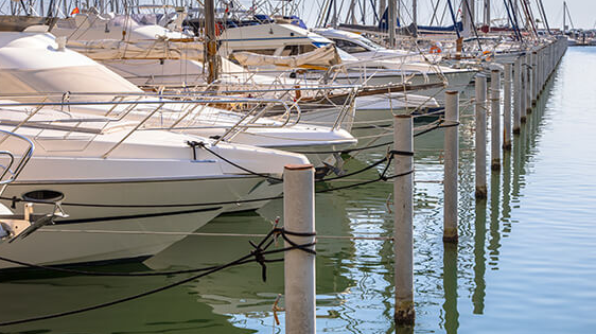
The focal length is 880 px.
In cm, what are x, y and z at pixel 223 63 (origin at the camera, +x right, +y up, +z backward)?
(-150, 208, -1775)

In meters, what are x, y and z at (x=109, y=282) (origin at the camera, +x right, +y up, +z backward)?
(-1.97, -1.21, -9.33)

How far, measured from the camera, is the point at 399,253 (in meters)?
7.43

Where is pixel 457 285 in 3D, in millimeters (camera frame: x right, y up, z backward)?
(1689, -1257, -9290)

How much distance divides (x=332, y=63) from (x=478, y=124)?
10.1 metres

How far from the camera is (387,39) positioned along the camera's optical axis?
30220 millimetres

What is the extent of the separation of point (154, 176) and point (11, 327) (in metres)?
1.95

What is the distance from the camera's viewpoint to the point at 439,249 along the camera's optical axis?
10.7 meters

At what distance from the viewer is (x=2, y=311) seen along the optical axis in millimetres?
8457

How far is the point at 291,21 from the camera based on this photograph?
26772 millimetres

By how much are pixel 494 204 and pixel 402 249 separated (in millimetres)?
6370

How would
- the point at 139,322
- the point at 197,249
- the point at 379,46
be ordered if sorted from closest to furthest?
1. the point at 139,322
2. the point at 197,249
3. the point at 379,46

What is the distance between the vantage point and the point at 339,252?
34.9 ft

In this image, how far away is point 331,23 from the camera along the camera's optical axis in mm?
36252

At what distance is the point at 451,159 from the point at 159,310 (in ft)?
12.2

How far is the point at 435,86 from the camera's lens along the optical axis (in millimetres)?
15983

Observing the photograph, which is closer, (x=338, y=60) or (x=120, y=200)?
(x=120, y=200)

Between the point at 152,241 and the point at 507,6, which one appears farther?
the point at 507,6

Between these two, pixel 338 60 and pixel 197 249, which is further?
pixel 338 60

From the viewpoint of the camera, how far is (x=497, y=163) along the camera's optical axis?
15.8 meters

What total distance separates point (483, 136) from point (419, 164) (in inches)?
210

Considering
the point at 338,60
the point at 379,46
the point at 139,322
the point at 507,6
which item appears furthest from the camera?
the point at 507,6

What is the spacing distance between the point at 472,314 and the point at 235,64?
41.8 feet
